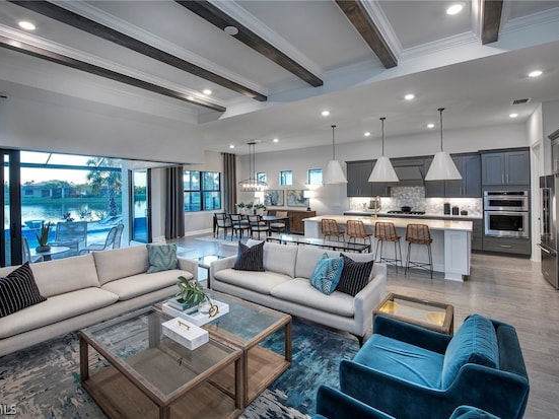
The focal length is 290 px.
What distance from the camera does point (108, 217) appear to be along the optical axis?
8239 millimetres

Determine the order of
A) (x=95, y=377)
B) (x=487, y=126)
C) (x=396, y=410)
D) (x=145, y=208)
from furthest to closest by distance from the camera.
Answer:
(x=145, y=208), (x=487, y=126), (x=95, y=377), (x=396, y=410)

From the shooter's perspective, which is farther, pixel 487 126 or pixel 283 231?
pixel 283 231

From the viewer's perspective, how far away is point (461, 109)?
544 cm

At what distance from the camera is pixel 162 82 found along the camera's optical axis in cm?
457

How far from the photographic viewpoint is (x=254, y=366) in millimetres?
2496

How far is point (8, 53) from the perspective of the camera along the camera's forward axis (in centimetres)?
349

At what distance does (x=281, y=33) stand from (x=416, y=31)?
1.53 m

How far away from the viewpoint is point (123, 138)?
216 inches

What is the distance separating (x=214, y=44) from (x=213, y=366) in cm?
344

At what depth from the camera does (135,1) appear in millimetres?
2704

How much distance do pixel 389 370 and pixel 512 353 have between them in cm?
66

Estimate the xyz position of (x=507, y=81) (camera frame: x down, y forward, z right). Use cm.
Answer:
(-177, 410, 315)

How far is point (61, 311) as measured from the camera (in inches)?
111

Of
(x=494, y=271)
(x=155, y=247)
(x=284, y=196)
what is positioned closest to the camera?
(x=155, y=247)

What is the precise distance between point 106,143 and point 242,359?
4.82 metres

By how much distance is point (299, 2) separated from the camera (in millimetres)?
2772

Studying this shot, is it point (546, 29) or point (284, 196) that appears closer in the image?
point (546, 29)

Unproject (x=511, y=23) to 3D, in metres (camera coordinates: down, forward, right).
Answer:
(-1.96, 3.13, 2.45)

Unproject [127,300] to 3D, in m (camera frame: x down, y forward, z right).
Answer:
(1.07, 3.38, -1.78)

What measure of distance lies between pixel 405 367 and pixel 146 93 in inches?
213

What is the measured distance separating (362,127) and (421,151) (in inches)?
88.1
